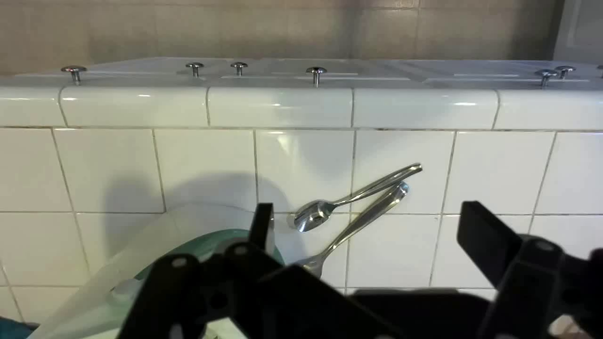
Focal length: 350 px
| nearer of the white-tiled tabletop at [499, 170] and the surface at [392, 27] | the white-tiled tabletop at [499, 170] |
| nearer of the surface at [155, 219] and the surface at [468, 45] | the surface at [155, 219] |
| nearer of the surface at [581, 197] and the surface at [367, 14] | the surface at [581, 197] |
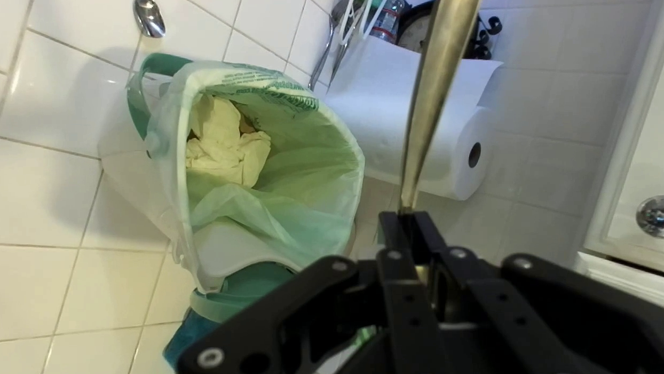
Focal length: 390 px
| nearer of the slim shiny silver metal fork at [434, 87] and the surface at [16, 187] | the slim shiny silver metal fork at [434, 87] |
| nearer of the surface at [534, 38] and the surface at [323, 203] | the surface at [323, 203] |
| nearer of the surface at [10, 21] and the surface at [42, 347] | the surface at [10, 21] |
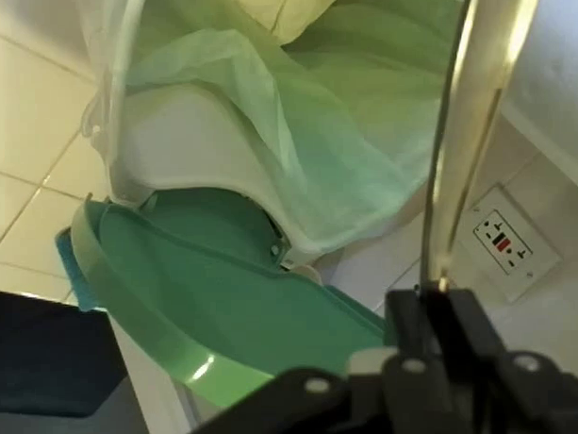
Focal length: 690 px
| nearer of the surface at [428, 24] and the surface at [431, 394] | the surface at [431, 394] |
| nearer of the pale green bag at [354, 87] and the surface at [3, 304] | the pale green bag at [354, 87] |
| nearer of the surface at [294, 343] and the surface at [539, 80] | the surface at [294, 343] |
